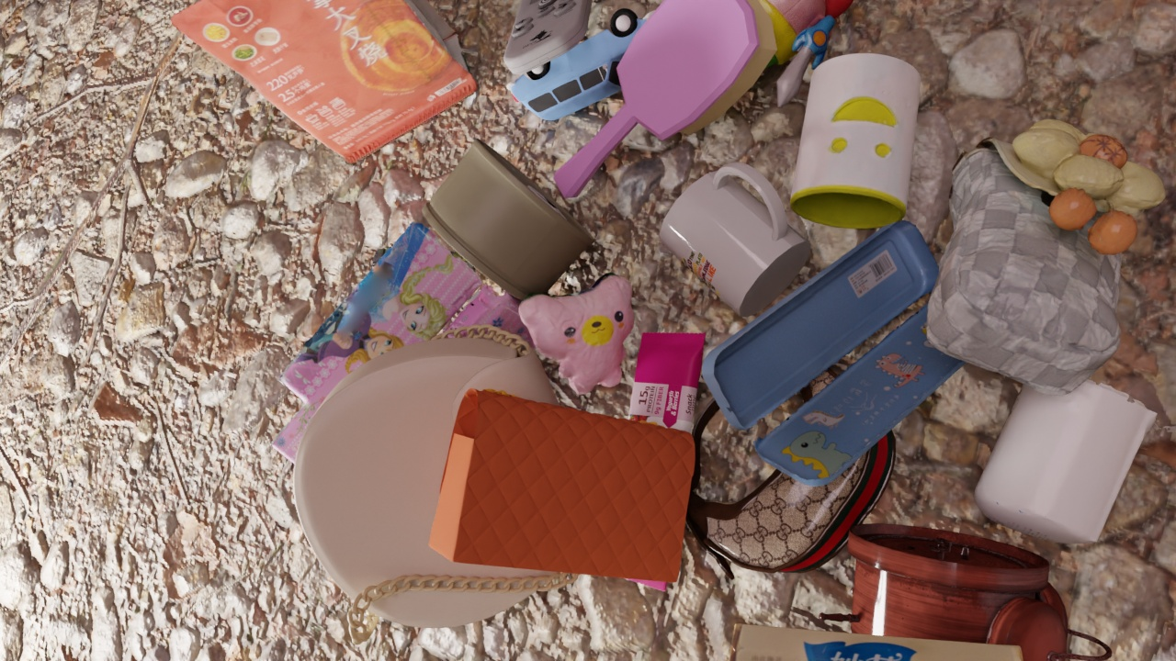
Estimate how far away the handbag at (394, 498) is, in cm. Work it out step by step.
Endpoints: (434, 338), (434, 628)
True size ≈ 21.9 cm
Size in pixels = 628 − 338 = 290 px
Focal length ≈ 840 px
Depth = focal length × true size ÷ size in pixels = 840 × 21.9 ÷ 290 = 63.4 cm
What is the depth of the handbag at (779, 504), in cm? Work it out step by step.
Endpoints: (691, 486), (886, 486)
True size ≈ 14.4 cm
Size in pixels = 886 − 691 = 195 px
Depth = focal length × true size ÷ size in pixels = 840 × 14.4 ÷ 195 = 62.0 cm
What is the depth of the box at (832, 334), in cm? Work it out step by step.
Endpoints: (726, 420), (937, 266)
True size ≈ 17.9 cm
Size in pixels = √((937 − 726)² + (420 − 266)²) = 261 px
Depth = focal length × true size ÷ size in pixels = 840 × 17.9 ÷ 261 = 57.6 cm
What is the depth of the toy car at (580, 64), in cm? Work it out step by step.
Endpoints: (519, 102), (646, 16)
True size ≈ 13.4 cm
Size in pixels = √((646 − 519)² + (102 − 16)²) = 153 px
Depth = focal length × true size ÷ size in pixels = 840 × 13.4 ÷ 153 = 73.6 cm
